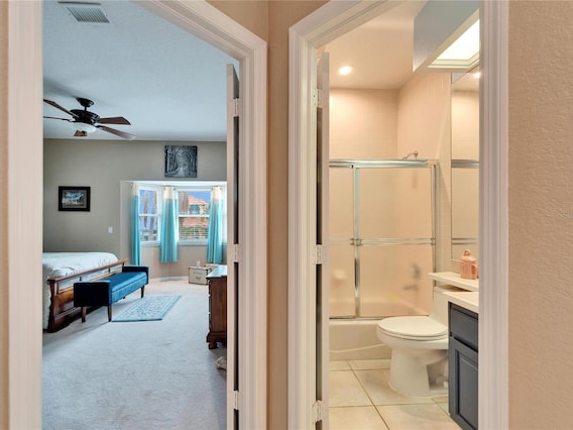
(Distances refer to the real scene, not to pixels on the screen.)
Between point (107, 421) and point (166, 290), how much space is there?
152 inches

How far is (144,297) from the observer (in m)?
5.16

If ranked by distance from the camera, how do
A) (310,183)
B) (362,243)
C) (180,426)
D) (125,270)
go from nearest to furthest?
(310,183) < (180,426) < (362,243) < (125,270)

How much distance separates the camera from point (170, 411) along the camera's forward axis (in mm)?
2090

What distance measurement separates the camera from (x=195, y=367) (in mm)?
2701

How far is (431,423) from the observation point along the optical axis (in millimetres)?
2011

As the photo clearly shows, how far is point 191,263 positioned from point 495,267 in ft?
21.9

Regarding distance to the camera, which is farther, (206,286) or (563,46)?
(206,286)

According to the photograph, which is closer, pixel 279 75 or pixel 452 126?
pixel 279 75

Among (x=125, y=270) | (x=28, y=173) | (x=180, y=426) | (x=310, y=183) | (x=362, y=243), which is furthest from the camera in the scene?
(x=125, y=270)

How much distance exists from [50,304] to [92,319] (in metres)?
0.61

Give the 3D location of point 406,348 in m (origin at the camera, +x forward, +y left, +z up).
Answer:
(2.23, -0.84, -0.94)

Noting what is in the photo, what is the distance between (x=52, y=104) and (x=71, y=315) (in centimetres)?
254

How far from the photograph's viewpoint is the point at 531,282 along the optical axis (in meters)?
0.67

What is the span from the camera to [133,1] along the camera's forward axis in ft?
3.40

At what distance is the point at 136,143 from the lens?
239 inches

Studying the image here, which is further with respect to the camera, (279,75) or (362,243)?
(362,243)

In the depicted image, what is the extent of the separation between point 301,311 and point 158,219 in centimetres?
607

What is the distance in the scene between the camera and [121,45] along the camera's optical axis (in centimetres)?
272

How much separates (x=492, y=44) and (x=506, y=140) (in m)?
0.22

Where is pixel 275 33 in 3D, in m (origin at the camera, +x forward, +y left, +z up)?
(1.51, 0.05, 0.88)

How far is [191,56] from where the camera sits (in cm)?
293

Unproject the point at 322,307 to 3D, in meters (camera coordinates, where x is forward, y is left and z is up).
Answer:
(1.54, -0.17, -0.45)
